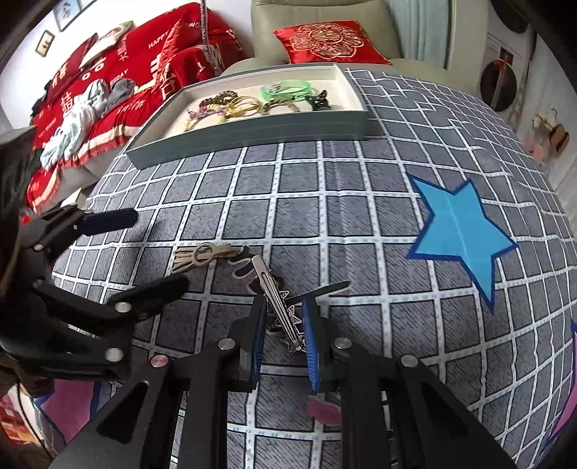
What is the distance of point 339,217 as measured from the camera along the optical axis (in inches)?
6.27

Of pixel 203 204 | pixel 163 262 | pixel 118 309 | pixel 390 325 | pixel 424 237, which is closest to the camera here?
pixel 118 309

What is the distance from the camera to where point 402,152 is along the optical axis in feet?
0.616

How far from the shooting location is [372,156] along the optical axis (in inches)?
7.43

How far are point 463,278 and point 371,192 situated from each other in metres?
0.101

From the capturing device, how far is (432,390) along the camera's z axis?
46 mm

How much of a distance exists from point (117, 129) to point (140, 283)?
1119mm

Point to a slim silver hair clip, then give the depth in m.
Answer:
[276,299], 0.128 m

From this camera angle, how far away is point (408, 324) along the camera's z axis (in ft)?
0.378

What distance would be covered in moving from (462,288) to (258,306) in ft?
0.460

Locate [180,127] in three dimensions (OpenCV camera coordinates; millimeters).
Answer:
(-155, -181, 276)

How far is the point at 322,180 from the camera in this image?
179 mm

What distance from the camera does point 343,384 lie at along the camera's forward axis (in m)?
0.061

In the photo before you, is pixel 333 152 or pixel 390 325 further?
pixel 333 152

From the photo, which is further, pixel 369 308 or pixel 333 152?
pixel 333 152

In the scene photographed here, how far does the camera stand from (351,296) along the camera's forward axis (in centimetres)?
13.0

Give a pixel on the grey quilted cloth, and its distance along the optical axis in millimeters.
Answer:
(325, 202), 167 millimeters

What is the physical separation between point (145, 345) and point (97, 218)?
0.358 ft

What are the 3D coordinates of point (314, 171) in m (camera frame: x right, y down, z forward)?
(0.028, -0.065, 0.186)
